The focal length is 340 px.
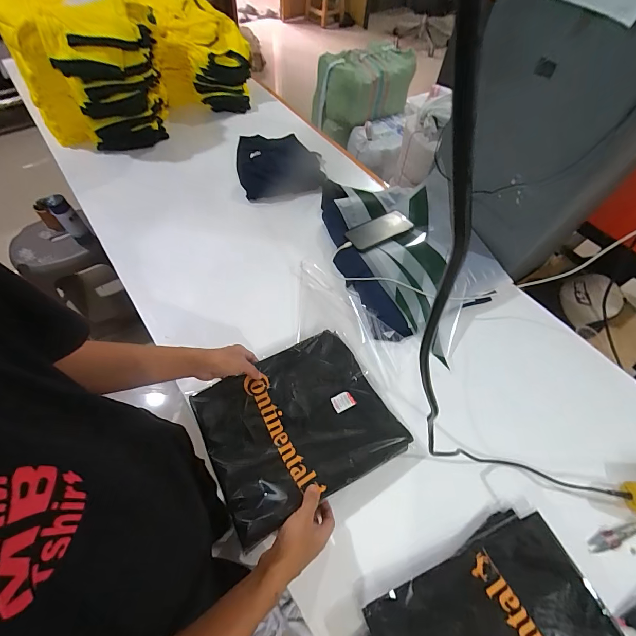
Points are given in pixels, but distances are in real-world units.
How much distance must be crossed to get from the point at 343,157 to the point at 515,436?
0.934 m

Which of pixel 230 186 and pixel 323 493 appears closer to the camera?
pixel 323 493

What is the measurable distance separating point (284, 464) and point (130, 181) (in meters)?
1.017

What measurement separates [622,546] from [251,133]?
4.629 ft

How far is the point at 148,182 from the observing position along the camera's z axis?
1075mm

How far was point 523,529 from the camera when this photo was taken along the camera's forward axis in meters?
0.560

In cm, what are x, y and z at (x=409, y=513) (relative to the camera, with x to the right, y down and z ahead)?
(15.7, 34.0, 59.1)

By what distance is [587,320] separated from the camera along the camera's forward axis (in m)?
0.892

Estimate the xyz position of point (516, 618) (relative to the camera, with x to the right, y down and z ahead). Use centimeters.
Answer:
(28.5, 43.4, 49.7)

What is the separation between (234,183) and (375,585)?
3.340 ft

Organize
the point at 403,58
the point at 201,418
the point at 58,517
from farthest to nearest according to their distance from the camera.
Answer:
the point at 403,58, the point at 201,418, the point at 58,517

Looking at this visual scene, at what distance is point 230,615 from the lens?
15.24 inches

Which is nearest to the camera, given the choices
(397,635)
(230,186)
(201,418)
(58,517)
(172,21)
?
(58,517)

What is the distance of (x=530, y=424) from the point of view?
70.5 cm

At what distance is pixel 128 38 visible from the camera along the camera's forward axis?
0.874m

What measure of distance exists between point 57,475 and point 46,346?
202mm

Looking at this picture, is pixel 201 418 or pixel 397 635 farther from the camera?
pixel 201 418

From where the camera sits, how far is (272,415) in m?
0.642

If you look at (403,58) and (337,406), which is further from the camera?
(403,58)

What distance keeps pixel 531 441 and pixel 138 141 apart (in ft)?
4.410

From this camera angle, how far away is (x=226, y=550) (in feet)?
1.684

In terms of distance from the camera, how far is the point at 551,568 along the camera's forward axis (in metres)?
0.528

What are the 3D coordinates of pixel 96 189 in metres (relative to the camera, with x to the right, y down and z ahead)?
(-0.735, -0.426, 1.096)
